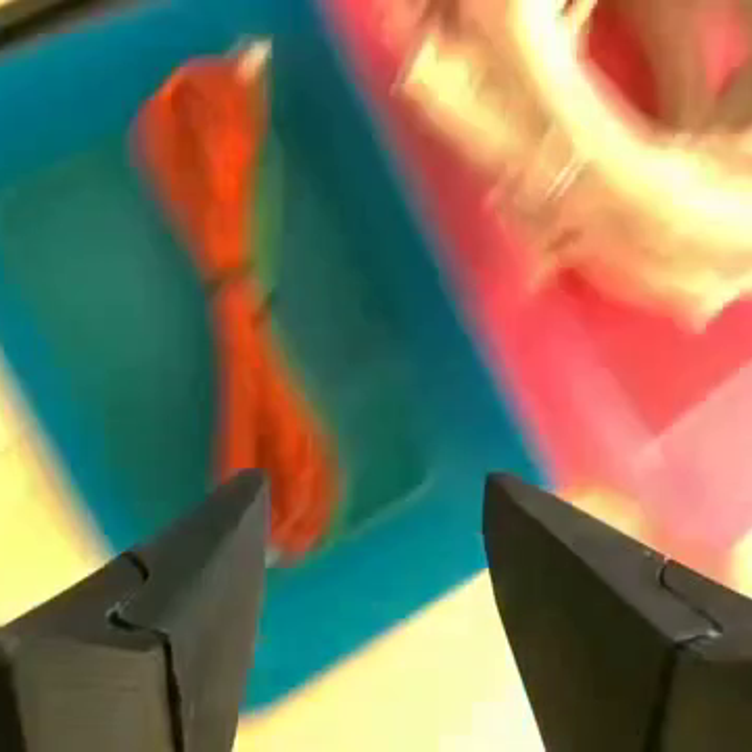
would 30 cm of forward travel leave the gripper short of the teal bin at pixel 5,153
no
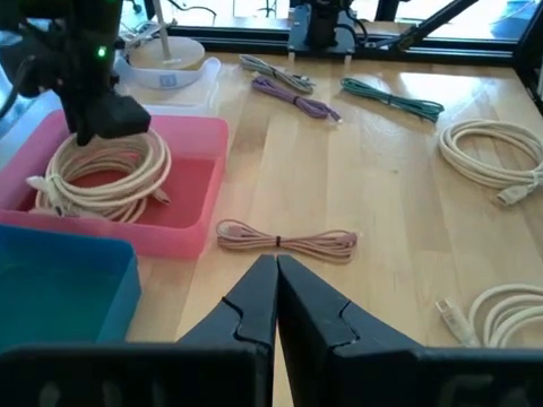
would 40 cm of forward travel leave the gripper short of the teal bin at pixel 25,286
no
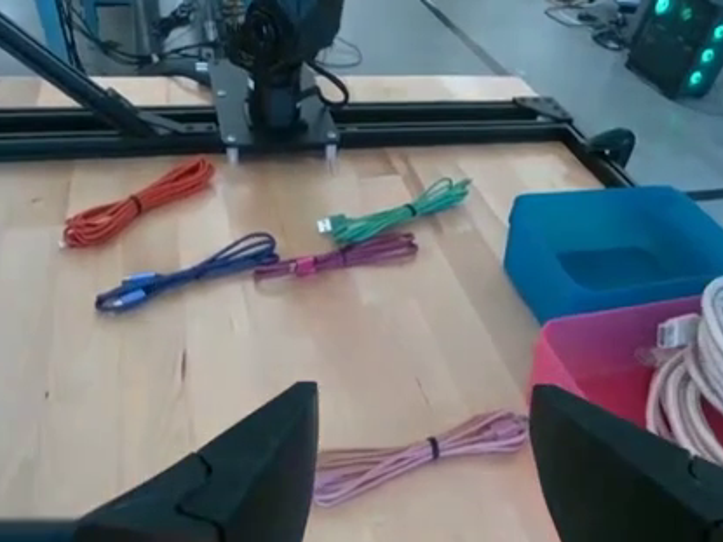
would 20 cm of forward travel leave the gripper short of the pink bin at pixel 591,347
yes
